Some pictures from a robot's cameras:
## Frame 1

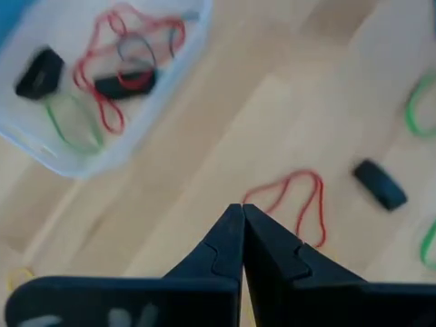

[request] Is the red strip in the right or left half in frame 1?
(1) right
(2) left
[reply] 1
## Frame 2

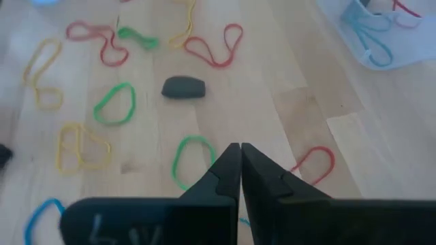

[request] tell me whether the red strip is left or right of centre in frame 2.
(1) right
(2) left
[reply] 2
